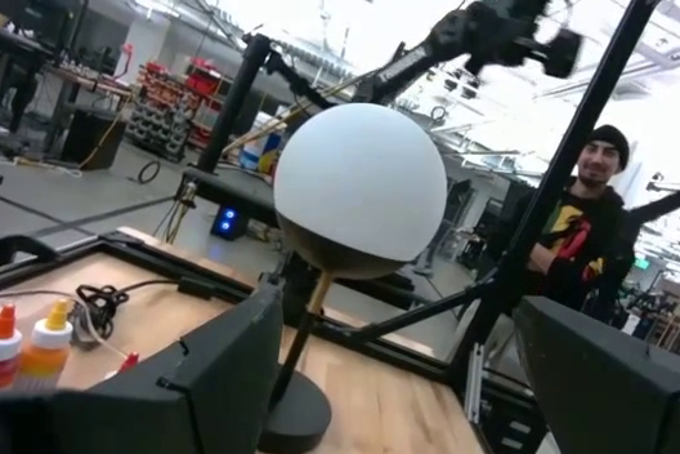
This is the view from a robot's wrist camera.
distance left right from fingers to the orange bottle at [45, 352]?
left by 0.304 meters
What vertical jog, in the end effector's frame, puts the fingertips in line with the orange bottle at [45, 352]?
down by 0.174 meters
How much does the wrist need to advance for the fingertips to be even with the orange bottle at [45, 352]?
0.222 meters
